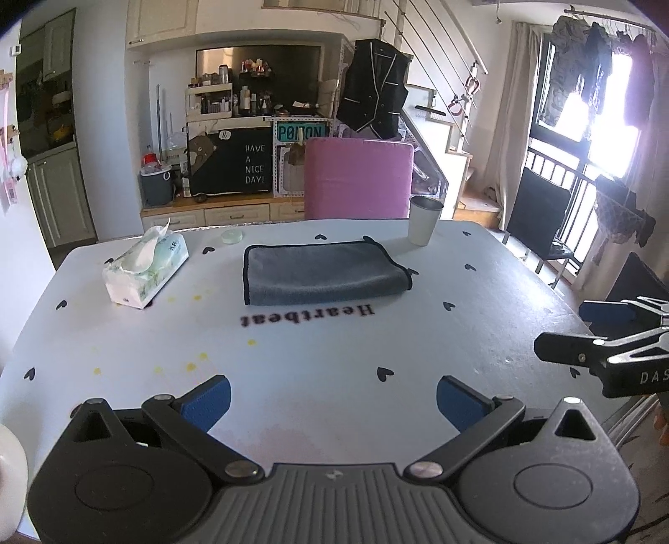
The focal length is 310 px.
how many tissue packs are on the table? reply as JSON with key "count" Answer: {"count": 1}
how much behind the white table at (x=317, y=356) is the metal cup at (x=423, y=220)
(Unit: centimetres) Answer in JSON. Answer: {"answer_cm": 23.4}
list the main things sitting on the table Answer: tissue pack, folded grey cloth, cup, small round lid
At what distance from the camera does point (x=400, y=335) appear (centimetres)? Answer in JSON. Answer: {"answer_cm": 48.1}
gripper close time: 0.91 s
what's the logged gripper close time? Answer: 0.91 s
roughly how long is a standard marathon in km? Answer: about 42.2 km
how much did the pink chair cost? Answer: can't tell from the photo
